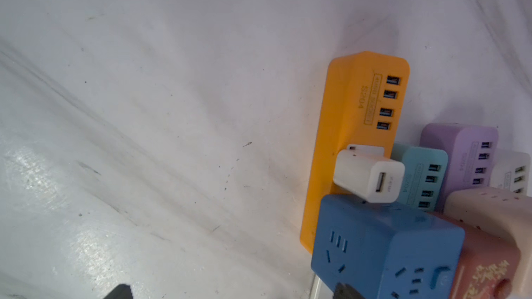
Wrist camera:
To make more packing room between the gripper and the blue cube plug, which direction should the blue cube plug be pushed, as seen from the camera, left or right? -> right
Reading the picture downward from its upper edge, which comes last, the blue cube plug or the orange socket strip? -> the blue cube plug
